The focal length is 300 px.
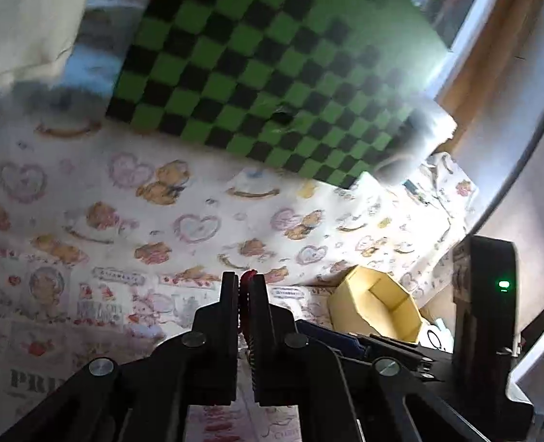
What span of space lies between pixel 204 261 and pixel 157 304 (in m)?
0.056

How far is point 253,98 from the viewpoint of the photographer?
137 millimetres

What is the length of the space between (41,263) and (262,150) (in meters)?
0.187

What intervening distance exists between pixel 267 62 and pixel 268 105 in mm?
24

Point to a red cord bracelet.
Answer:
(247, 275)

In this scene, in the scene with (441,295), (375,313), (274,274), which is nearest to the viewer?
(274,274)

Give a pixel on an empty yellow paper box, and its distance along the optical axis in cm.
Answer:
(377, 308), 37.8 cm

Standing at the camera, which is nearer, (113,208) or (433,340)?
(113,208)

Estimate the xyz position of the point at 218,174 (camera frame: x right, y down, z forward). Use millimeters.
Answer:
(-35, -30, 191)

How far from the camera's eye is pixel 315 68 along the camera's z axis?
135 millimetres

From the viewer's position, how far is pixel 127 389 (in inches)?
2.43

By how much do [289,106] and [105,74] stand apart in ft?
0.382

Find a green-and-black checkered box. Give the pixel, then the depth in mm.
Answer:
(265, 75), 129 mm

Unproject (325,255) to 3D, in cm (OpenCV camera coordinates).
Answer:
(5.8, 3.8, 31.7)

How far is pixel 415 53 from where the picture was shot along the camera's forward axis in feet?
0.474

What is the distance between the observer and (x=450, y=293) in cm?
47.2

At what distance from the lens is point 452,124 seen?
0.852ft

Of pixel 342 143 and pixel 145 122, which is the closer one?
pixel 145 122

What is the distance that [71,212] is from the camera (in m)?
0.163

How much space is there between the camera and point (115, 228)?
0.189m
